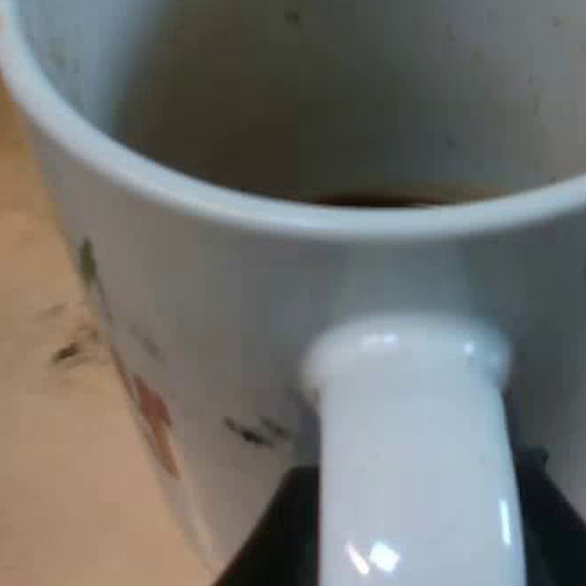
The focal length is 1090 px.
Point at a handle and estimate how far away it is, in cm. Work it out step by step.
Location: (422, 531)
Edges: (319, 516), (519, 504)
Size in pixels = sqrt((519 - 319)^2 + (516 - 504)^2) = 200 px
True size: about 1.6 cm
Depth = focal length * true size / size in pixels = 1090 * 1.6 / 200 = 8.7 cm
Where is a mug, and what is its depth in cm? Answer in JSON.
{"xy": [243, 36], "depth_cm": 16.1}
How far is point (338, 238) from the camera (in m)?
0.092
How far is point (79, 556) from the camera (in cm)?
28.1
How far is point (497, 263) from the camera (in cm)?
9.7
